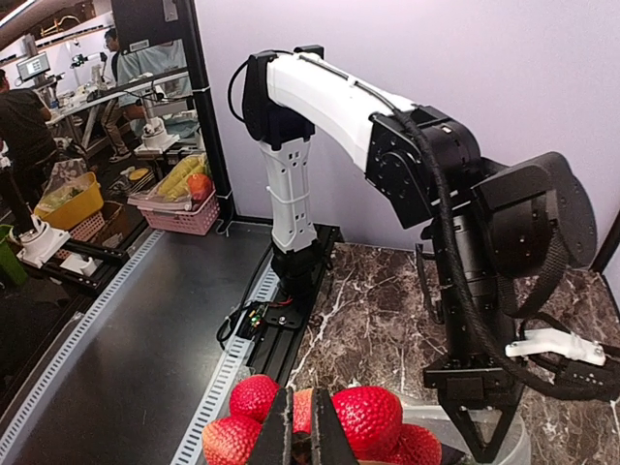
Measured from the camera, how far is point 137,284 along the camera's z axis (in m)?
0.716

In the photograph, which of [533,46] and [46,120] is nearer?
[533,46]

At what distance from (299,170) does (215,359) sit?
364 mm

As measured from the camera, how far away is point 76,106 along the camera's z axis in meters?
2.432

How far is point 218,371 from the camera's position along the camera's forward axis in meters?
0.536

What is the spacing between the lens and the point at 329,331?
589mm

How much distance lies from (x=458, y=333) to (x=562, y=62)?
0.593 m

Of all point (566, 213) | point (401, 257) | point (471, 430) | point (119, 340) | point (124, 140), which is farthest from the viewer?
point (124, 140)

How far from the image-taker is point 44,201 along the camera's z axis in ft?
3.389

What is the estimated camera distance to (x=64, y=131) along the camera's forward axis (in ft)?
8.382

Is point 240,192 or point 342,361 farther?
point 240,192

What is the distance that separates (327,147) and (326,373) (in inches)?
18.23

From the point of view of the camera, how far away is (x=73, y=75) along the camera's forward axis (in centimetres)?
291.4

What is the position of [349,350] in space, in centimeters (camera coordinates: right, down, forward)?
(8.5, 20.6, 55.7)

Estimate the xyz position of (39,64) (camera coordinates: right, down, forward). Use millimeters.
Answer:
(-2426, -1562, 2128)

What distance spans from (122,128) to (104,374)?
3431mm

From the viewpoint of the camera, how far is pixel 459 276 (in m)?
0.197

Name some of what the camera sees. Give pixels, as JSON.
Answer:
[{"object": "red fruits", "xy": [366, 418]}]
